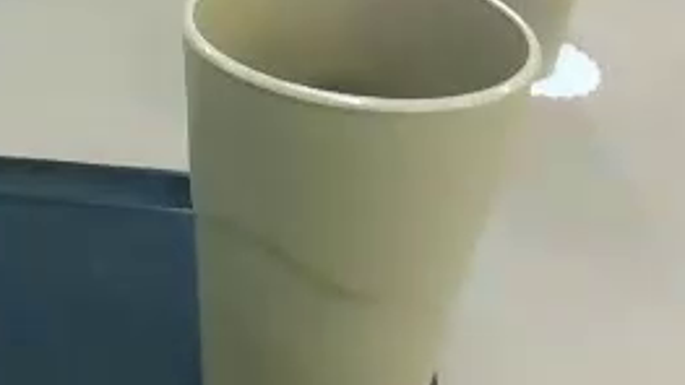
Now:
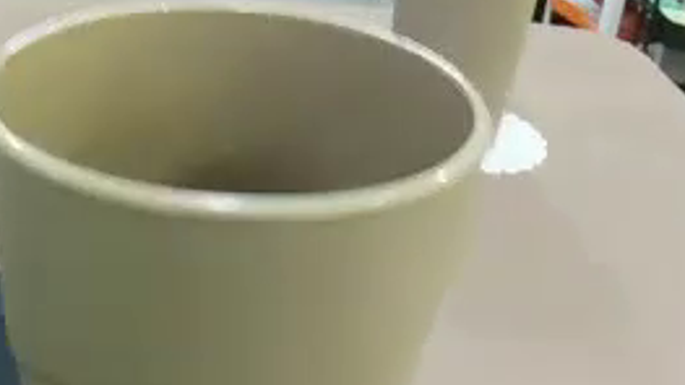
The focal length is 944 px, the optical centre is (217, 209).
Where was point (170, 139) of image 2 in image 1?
[300, 62]
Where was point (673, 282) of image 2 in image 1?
out of view
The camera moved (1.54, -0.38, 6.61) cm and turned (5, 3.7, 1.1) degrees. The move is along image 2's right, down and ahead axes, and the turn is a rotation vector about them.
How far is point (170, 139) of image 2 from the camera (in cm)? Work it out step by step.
Match in image 1: (300, 62)
Lens distortion: small
With the camera's turn undone = (300, 62) rotated by (-5, -3.7, -1.1) degrees = (236, 145)
Parallax in x = 236 − 170 = 66 px
Pixels from centre = 236 − 217 = 19 px
Depth = (focal length × move right − pixels from centre × move ahead) / parallax = (944 × 1.54 − 19 × 6.61) / 66 = (1453.76 − 125.59) / 66 = 1328.17 / 66 = 20.1 cm
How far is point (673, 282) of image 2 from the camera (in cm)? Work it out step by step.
Match in image 1: out of view, so can't triangulate
Depth by eye ≈ 40.8 cm
